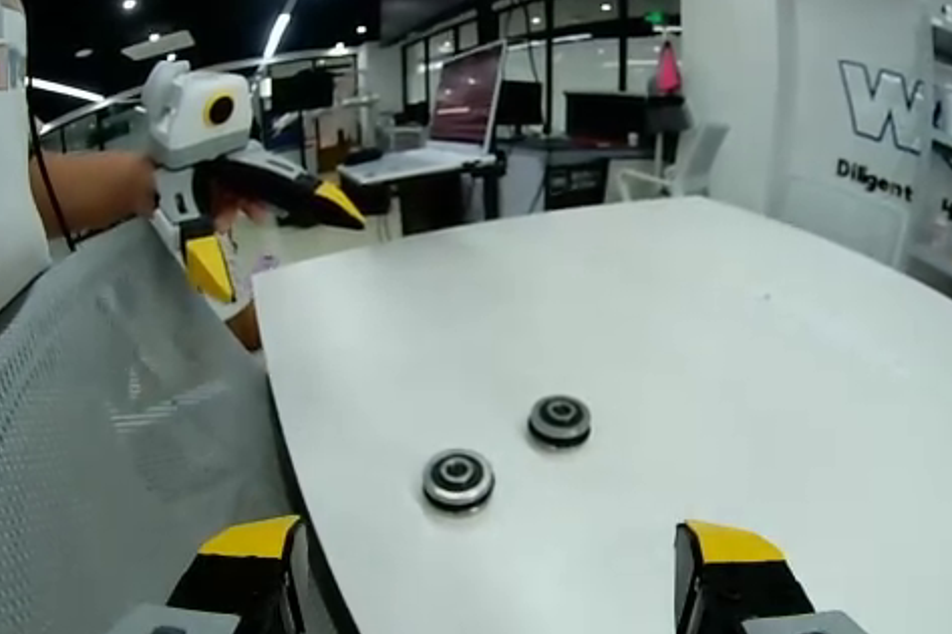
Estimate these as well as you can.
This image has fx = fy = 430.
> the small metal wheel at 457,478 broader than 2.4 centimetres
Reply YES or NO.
YES
